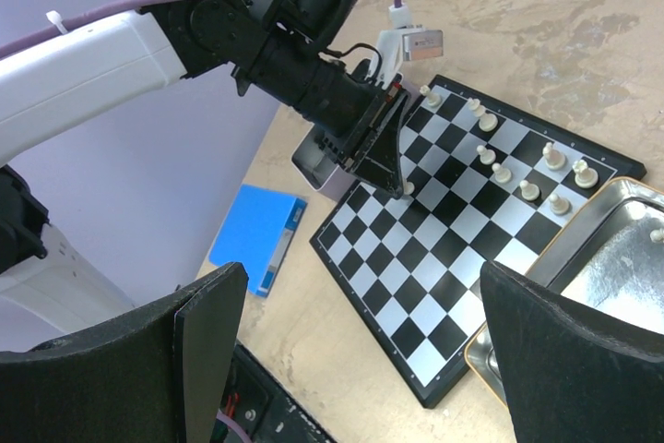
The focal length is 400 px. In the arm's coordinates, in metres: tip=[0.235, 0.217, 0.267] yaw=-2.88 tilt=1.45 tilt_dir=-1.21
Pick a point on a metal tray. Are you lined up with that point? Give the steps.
Metal tray: at (645, 281)
Going straight down, the gripper lands at: (569, 367)
Error right in the image: about 0.070 m
Error up in the image: about 0.054 m
Image right, in the arm's axes = (cos(yaw), sin(yaw)) = (cos(-2.88), sin(-2.88)) = (-0.966, -0.259)
Image up, in the arm's axes = (-sin(yaw), cos(yaw)) = (0.259, -0.966)
Move = error right * image right + error up * image up = 0.070 * (-0.966, -0.259) + 0.054 * (0.259, -0.966) = (-0.054, -0.070) m
Target = tip + move = (0.235, 0.217) + (-0.054, -0.070) = (0.181, 0.147) m
Distance to move = sqrt((-0.054)^2 + (-0.070)^2) = 0.088 m
Lined up (within 0.02 m)? 0.088 >= 0.02, so no
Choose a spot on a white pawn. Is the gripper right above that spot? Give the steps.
White pawn: at (487, 154)
Going straight down, the gripper lands at: (569, 367)
Error right in the image: about -0.022 m
Error up in the image: about 0.211 m
Image right, in the arm's axes = (cos(yaw), sin(yaw)) = (cos(-2.88), sin(-2.88)) = (-0.966, -0.259)
Image up, in the arm's axes = (-sin(yaw), cos(yaw)) = (0.259, -0.966)
Move = error right * image right + error up * image up = -0.022 * (-0.966, -0.259) + 0.211 * (0.259, -0.966) = (0.076, -0.198) m
Target = tip + move = (0.235, 0.217) + (0.076, -0.198) = (0.311, 0.019) m
Distance to move = sqrt(0.076^2 + (-0.198)^2) = 0.212 m
Lined up (within 0.02 m)? 0.212 >= 0.02, so no
